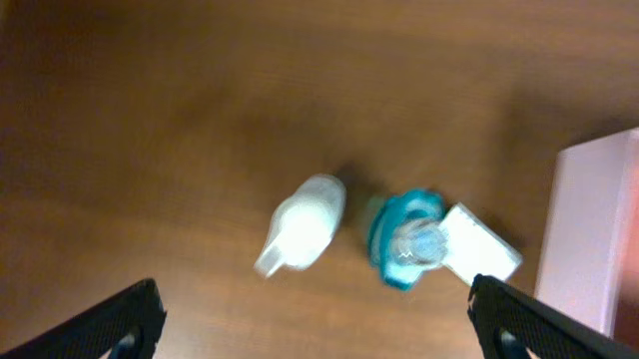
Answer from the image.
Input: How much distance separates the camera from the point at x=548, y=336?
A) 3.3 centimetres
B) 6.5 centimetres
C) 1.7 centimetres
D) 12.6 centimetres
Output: B
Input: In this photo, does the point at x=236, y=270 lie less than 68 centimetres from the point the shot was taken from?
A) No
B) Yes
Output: B
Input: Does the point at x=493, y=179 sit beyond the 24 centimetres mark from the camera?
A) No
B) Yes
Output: B
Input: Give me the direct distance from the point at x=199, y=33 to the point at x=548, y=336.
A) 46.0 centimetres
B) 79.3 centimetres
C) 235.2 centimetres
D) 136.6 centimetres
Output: A
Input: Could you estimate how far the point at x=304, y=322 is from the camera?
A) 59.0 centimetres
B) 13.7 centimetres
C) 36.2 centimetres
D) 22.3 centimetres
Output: C
